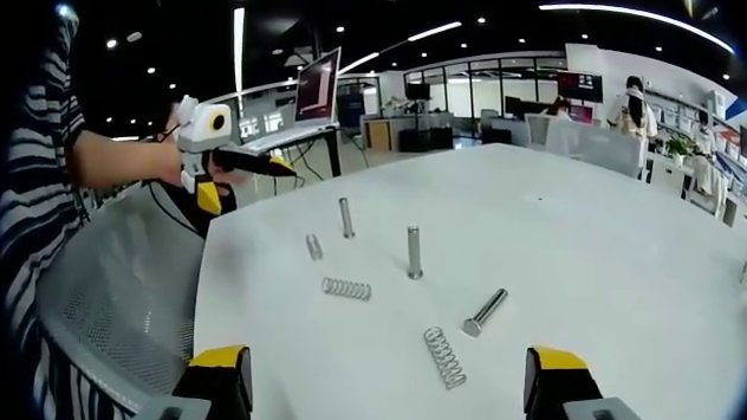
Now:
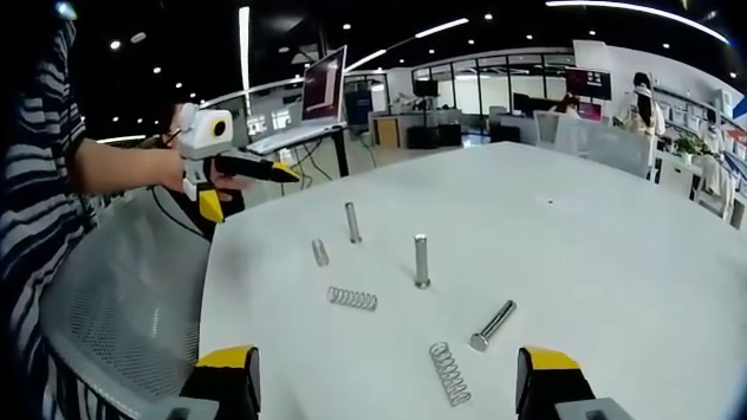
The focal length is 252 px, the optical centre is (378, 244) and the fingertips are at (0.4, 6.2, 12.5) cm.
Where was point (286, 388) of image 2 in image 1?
[279, 380]
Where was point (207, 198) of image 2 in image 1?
[206, 190]
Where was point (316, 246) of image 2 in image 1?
[310, 241]
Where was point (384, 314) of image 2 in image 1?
[378, 303]
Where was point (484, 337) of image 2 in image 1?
[477, 323]
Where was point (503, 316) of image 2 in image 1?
[495, 303]
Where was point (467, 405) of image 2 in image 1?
[462, 388]
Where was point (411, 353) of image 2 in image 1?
[405, 340]
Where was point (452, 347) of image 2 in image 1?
[445, 332]
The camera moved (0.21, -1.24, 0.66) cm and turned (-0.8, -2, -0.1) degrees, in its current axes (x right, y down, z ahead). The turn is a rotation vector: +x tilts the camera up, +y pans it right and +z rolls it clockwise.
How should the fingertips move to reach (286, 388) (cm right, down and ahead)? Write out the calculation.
Same point in image 1: (279, 380)
Lens distortion: too large to triangulate
Depth: about 16.8 cm
Right of the camera: about -7.4 cm
Down from the camera: about 11.6 cm
Offset = (right, down, depth) - fingertips = (-7.4, 11.6, 16.8) - (0.4, 6.2, 12.5) = (-7.8, 5.4, 4.3) cm
Between the fingers? no
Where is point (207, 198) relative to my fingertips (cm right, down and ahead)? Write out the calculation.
Same point in image 1: (206, 190)
Lens distortion: too large to triangulate
Depth: about 22.4 cm
Right of the camera: about -18.6 cm
Down from the camera: about -5.0 cm
Offset = (right, down, depth) - fingertips = (-18.6, -5.0, 22.4) - (0.4, 6.2, 12.5) = (-19.0, -11.2, 9.9) cm
Between the fingers? no
